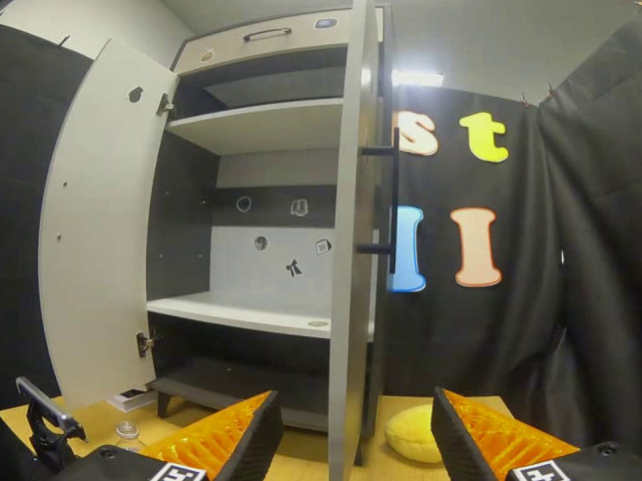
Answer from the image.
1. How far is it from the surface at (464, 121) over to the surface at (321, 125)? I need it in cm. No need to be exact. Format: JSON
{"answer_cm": 80}
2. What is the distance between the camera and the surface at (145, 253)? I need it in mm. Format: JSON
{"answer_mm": 685}
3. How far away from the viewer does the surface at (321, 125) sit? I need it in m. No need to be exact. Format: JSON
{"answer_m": 0.68}
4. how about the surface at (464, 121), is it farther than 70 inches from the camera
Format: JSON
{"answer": false}
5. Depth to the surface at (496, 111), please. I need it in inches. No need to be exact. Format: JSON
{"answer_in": 46}
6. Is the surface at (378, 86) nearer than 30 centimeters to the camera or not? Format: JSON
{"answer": false}
